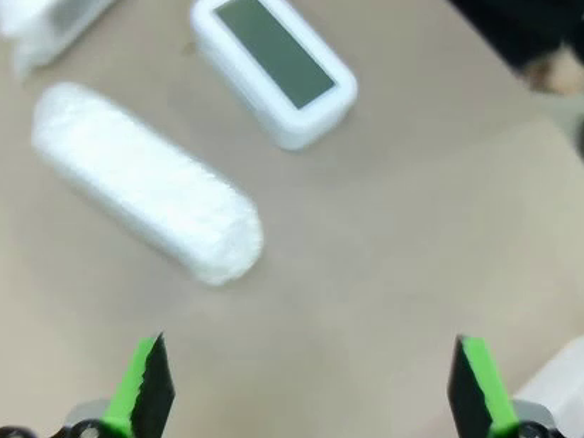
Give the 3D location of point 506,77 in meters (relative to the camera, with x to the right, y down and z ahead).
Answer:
(0.208, -0.135, 0.455)

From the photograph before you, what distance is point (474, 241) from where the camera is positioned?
1.352 ft

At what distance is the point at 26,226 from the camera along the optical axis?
0.366 m

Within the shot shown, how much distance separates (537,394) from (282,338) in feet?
0.654

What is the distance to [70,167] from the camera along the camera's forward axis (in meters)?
0.308

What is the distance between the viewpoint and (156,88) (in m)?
0.405

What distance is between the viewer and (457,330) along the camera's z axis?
1.290ft

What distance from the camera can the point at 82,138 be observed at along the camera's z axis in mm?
307

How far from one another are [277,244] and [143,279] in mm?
104

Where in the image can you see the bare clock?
(274,60)

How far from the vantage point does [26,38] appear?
0.340 meters

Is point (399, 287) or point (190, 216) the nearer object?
point (190, 216)

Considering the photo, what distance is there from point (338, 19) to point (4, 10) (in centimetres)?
28.6

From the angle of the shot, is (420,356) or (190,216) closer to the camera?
(190,216)

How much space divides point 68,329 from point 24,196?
0.111 meters

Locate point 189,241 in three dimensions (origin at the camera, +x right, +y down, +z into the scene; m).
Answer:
(-0.061, 0.014, 0.304)

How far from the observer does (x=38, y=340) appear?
34.9 cm

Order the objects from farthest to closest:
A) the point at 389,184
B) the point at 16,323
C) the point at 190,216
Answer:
the point at 389,184 > the point at 16,323 > the point at 190,216
